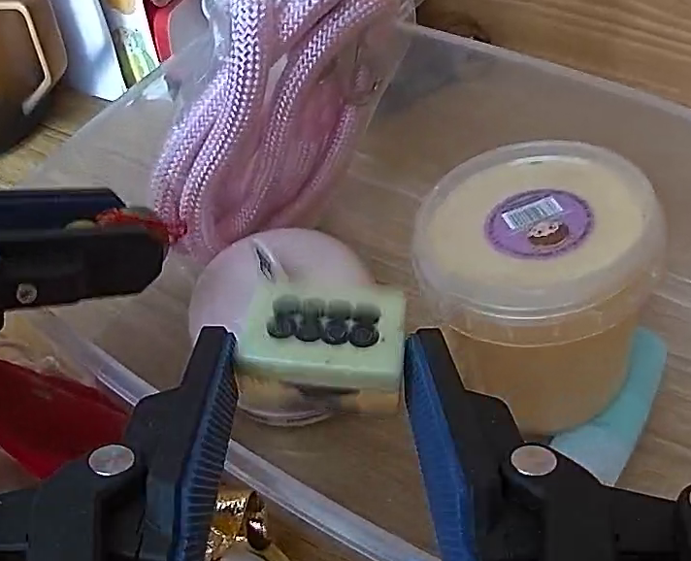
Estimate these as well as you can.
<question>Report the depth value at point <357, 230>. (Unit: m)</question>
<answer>~0.245 meters</answer>
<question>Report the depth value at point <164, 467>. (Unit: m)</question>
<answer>~0.080 meters</answer>
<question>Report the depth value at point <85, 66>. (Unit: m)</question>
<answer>~0.299 meters</answer>
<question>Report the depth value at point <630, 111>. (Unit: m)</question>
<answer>~0.176 meters</answer>
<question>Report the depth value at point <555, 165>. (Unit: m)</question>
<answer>~0.162 meters</answer>
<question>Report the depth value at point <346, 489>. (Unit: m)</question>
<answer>~0.184 meters</answer>
